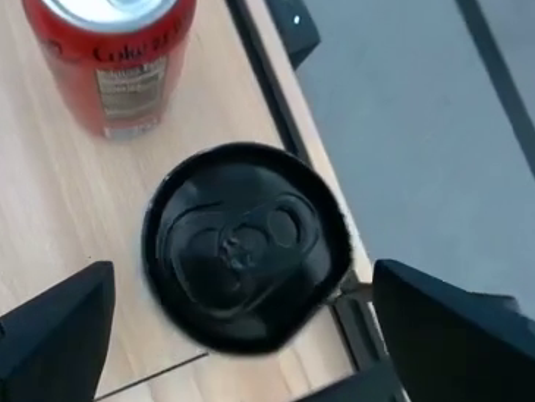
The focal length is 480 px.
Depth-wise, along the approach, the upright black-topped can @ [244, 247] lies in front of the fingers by 1.4 centimeters.
